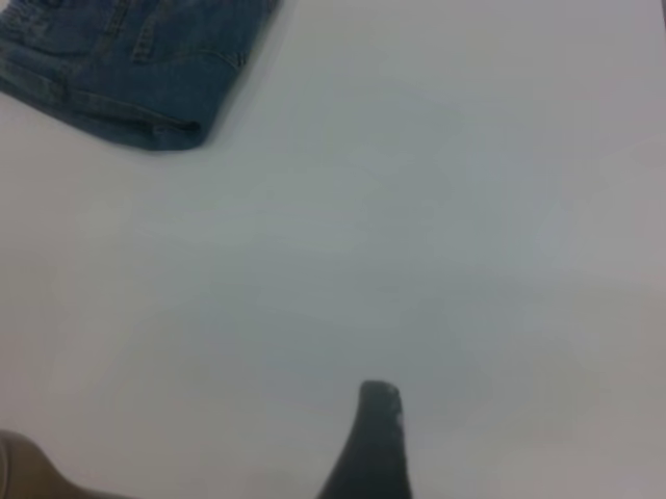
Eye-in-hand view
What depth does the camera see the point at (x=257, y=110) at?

0.569m

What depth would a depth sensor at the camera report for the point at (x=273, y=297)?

0.463m

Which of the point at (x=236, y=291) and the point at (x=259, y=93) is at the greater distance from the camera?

The point at (x=259, y=93)

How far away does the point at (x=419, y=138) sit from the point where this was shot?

0.538m

